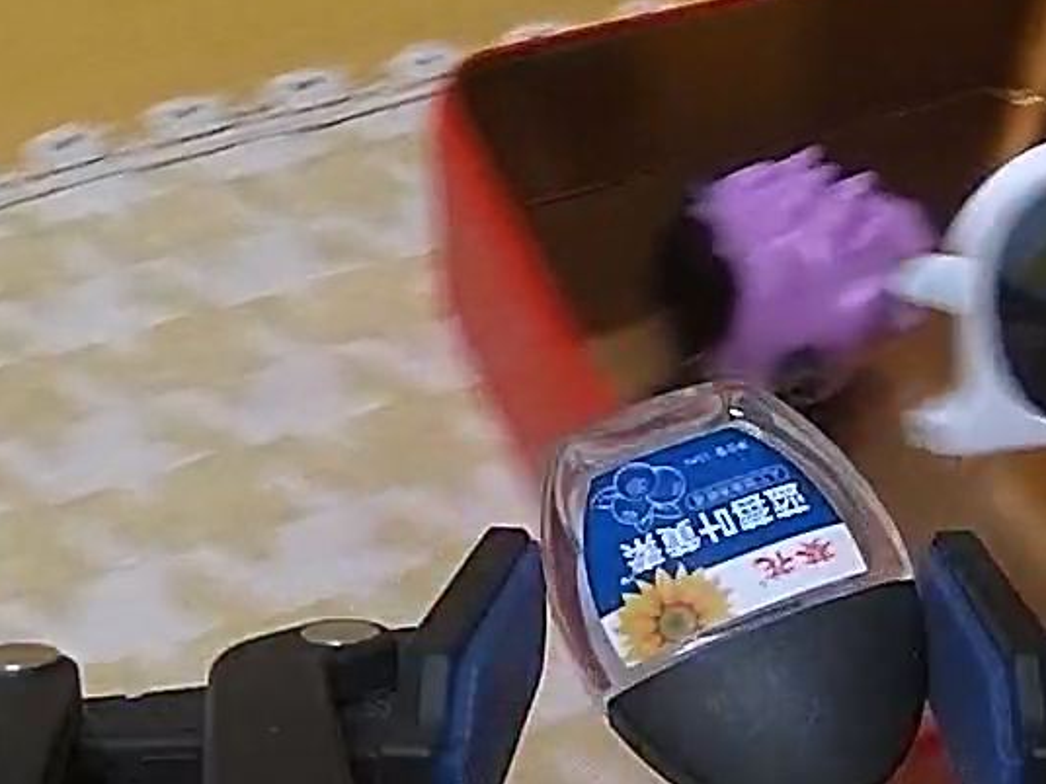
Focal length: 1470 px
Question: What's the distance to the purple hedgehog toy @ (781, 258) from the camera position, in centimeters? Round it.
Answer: 31 cm

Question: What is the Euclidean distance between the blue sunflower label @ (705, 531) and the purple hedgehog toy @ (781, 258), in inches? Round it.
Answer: 6 in

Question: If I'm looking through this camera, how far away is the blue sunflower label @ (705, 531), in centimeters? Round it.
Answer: 15 cm

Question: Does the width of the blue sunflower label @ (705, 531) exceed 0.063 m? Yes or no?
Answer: no

